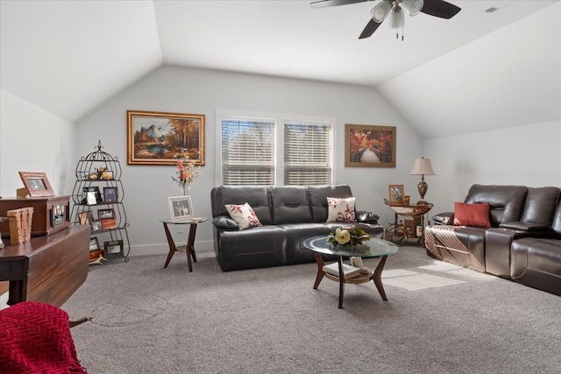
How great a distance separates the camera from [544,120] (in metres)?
4.15

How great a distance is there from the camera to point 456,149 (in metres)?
5.46

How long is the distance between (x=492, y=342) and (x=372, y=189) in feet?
12.4

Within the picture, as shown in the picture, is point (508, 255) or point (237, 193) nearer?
point (508, 255)

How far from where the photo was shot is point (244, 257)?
3816 millimetres

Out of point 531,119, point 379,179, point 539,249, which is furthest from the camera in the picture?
point 379,179

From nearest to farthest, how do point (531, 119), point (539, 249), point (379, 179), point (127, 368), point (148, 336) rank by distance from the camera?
point (127, 368) → point (148, 336) → point (539, 249) → point (531, 119) → point (379, 179)

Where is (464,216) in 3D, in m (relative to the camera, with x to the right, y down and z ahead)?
(2.44, 0.40, 4.27)

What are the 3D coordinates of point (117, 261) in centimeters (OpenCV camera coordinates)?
(-215, 98, 422)

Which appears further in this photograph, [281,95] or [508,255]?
[281,95]

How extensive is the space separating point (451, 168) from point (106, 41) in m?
5.33

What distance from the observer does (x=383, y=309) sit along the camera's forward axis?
2721mm

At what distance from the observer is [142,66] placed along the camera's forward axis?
413cm

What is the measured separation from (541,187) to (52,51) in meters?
5.55

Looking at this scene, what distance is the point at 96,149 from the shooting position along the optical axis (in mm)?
4410

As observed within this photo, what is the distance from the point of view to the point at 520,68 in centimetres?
373

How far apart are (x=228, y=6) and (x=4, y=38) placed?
177cm

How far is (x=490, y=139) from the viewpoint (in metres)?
4.88

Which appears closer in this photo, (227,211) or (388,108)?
(227,211)

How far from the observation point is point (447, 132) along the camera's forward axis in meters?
5.54

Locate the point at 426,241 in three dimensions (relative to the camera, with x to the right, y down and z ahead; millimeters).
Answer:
(2057, 766, 4527)

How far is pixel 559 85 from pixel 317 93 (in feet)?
10.3

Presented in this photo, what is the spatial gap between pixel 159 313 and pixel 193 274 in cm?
105
